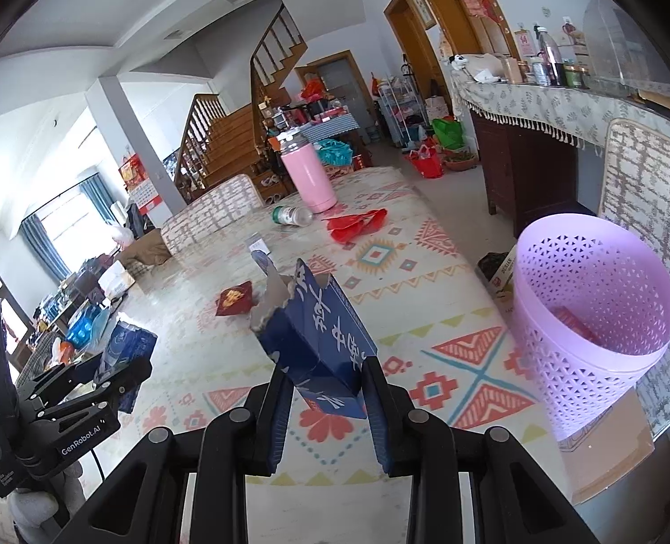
Which is further off, the point at column 369, row 127 or the point at column 152, row 339?

the point at column 369, row 127

I want to know how far the point at column 149, row 346 is from the camera.

about 0.18 m

What's the additional depth of the point at column 389, row 143 compared with the point at column 318, row 250?

about 3.86 m

please estimate depth for the point at column 191, row 194

about 3.36 m

What's the camera depth reading for the point at column 157, row 204?

about 2.56 m

